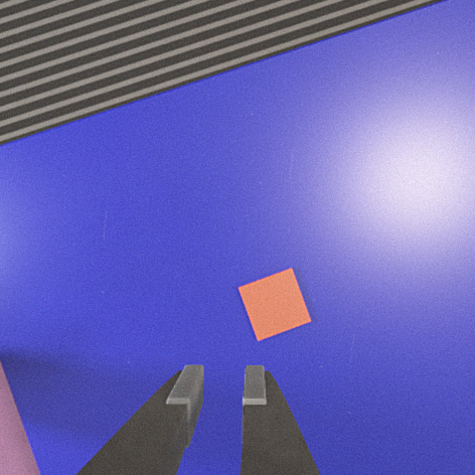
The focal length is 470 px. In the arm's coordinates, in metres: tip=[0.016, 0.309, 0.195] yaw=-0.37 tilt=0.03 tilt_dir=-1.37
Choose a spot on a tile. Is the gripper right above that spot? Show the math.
Tile: pixel (274, 304)
Going straight down, the gripper lands at: (239, 282)
Offset right in the image ≈ 0.031 m
Offset up in the image ≈ -0.019 m
Image right, in the arm's axes = (cos(yaw), sin(yaw)) = (cos(-0.37), sin(-0.37)) = (0.932, -0.362)
Image up, in the arm's axes = (-sin(yaw), cos(yaw)) = (0.362, 0.932)
Move = offset right * image right + offset up * image up = 0.031 * (0.932, -0.362) + (-0.019) * (0.362, 0.932) = (0.022, -0.029) m
Goal = tip + move = (0.016, 0.309) + (0.022, -0.029) = (0.038, 0.280) m
Distance to move = sqrt(0.022^2 + (-0.029)^2) = 0.036 m
Lined up (within 0.02 m)? 0.036 >= 0.02, so no
